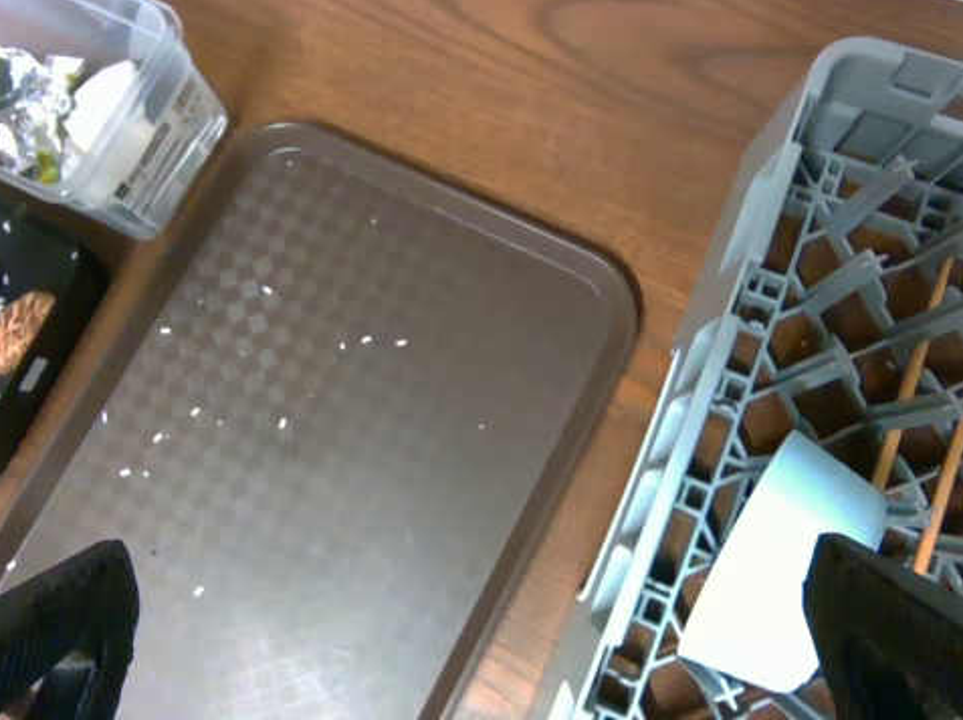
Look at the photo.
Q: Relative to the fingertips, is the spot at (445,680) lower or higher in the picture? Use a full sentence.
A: In the picture, the spot at (445,680) appears lower than the fingertips.
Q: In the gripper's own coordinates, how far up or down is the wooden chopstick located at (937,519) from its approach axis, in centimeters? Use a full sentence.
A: The gripper's vertical error to the wooden chopstick located at (937,519), expressed in its own frame, is 15.7 cm down.
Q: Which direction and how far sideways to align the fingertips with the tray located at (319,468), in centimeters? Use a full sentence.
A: Lining my fingers up with the tray located at (319,468) takes a sideways move of 9.6 cm left.
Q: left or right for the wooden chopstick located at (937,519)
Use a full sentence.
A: Relative to my fingers, the wooden chopstick located at (937,519) is on my right.
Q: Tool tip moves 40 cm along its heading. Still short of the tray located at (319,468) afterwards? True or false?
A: false
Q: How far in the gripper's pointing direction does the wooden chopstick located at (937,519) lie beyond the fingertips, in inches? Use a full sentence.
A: In the gripper's forward direction, the gap from the tips to the wooden chopstick located at (937,519) measures 8.4 in.
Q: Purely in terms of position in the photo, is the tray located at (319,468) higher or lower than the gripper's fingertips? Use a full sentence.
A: The tray located at (319,468) is higher in the photo.
